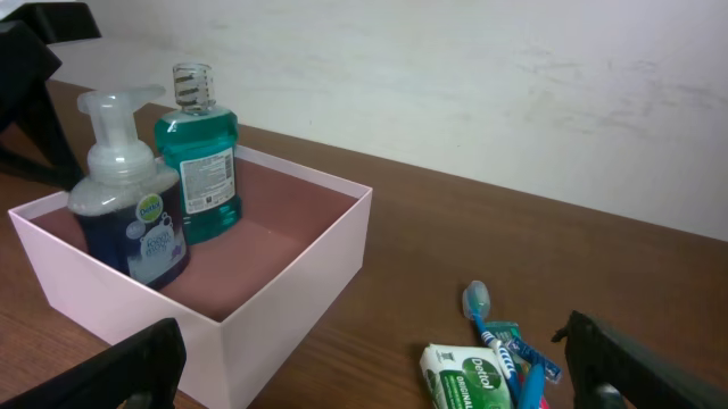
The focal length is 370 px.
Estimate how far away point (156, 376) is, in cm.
8.2
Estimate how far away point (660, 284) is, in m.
0.416
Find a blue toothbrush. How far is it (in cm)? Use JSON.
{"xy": [476, 299], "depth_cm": 33.0}
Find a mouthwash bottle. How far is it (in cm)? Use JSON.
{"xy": [196, 131], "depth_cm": 32.5}
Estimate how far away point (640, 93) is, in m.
0.479
